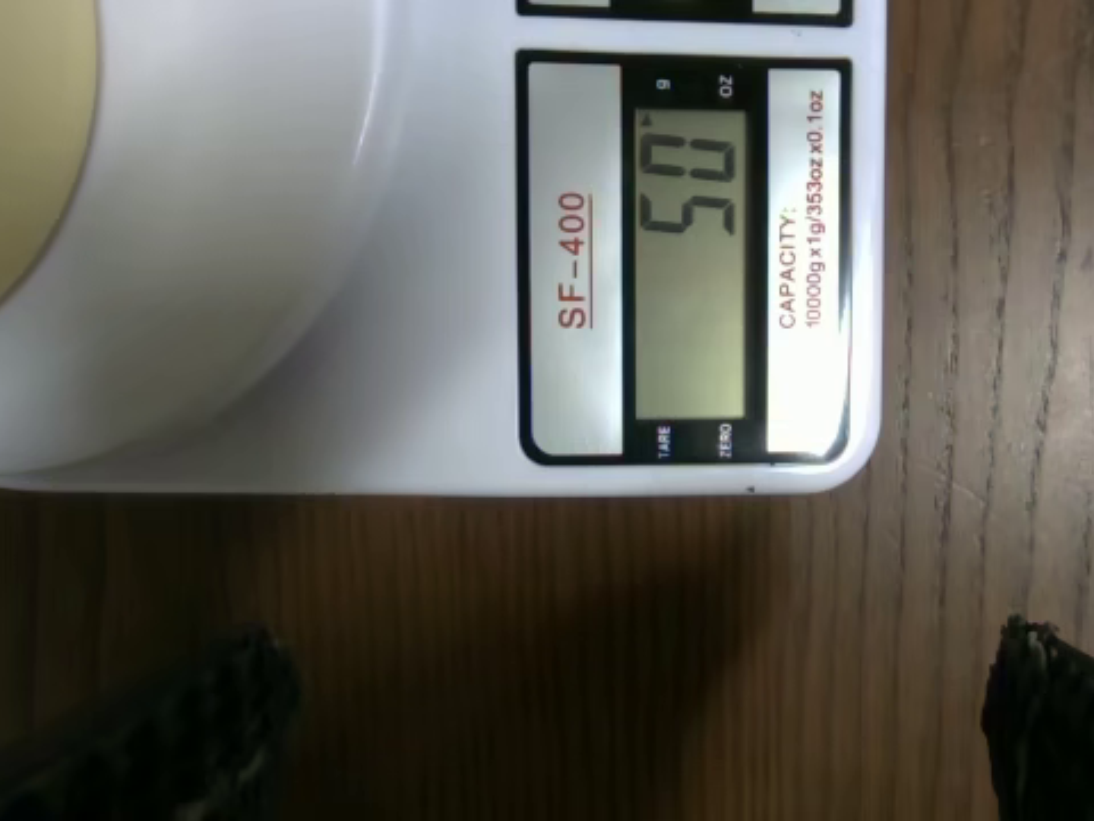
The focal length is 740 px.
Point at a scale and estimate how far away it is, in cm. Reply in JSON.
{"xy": [534, 295], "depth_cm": 12.4}
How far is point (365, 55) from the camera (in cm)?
10.9
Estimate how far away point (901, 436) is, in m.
0.14
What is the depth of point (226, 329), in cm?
11.2
